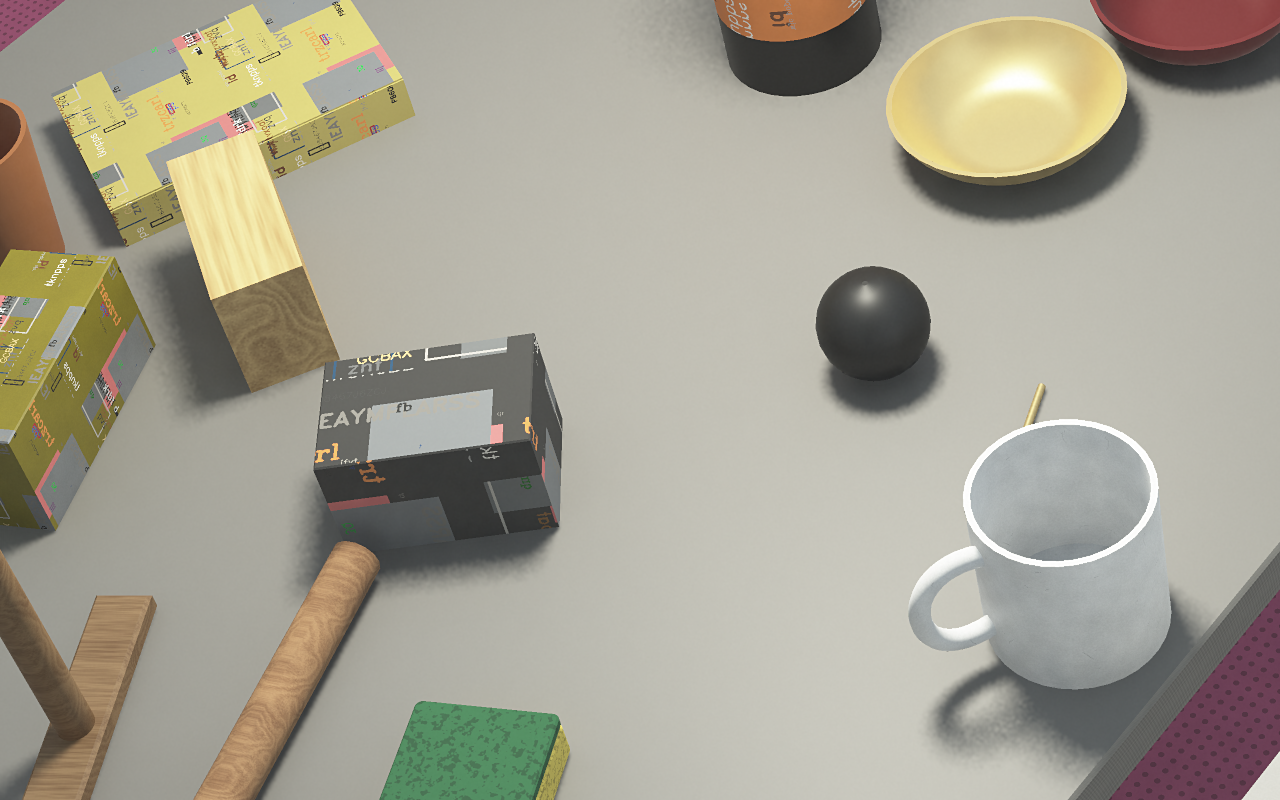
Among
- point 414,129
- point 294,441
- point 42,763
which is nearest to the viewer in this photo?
point 42,763

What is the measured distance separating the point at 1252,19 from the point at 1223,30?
0.017 m

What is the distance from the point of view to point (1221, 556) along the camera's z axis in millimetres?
1287

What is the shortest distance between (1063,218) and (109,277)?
1.635ft

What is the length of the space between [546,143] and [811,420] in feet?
0.907

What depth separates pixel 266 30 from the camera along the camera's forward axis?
5.434ft

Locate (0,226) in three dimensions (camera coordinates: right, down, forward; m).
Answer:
(-0.350, -0.095, 1.544)

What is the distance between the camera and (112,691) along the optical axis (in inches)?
53.18

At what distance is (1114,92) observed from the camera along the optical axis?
1479 millimetres

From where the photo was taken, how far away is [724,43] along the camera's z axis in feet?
5.185

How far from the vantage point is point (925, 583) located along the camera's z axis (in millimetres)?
1220

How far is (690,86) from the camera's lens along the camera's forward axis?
158.8 cm

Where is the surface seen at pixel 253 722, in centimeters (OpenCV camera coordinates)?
(-17.9, 14.9, 130.2)

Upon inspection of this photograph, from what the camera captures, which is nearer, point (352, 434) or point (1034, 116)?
point (352, 434)

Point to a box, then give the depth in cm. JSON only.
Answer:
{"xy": [61, 375], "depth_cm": 144.1}

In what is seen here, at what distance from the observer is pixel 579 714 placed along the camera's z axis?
130.0cm

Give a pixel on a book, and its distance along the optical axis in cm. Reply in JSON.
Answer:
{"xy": [228, 90], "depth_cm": 162.5}

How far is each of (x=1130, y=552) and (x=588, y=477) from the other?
0.310 m
